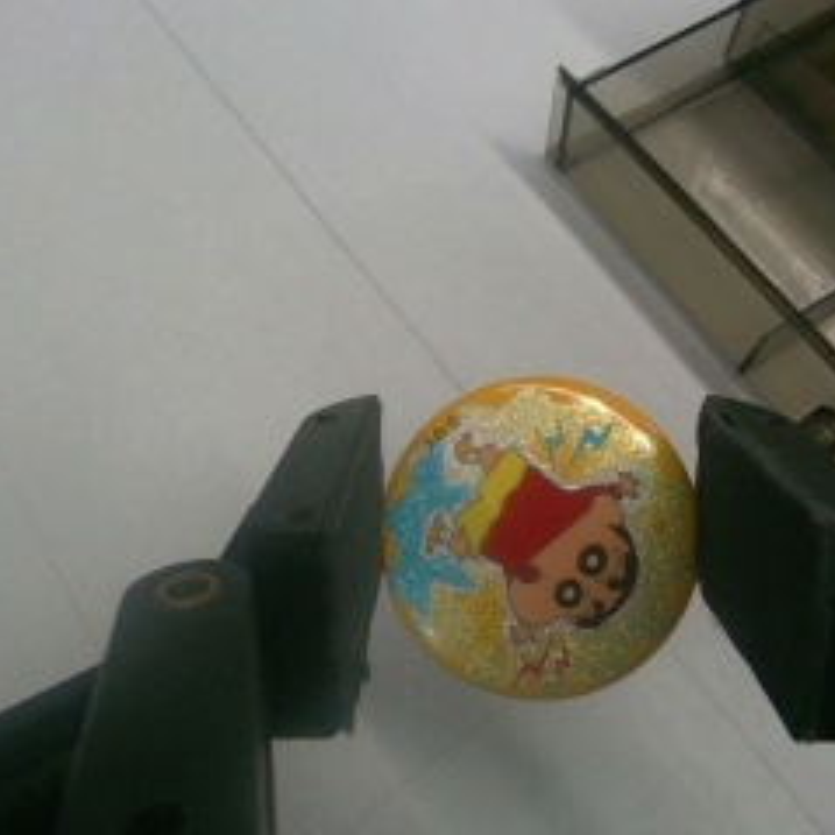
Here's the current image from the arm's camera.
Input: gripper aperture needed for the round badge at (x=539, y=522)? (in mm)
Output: Roughly 35 mm.
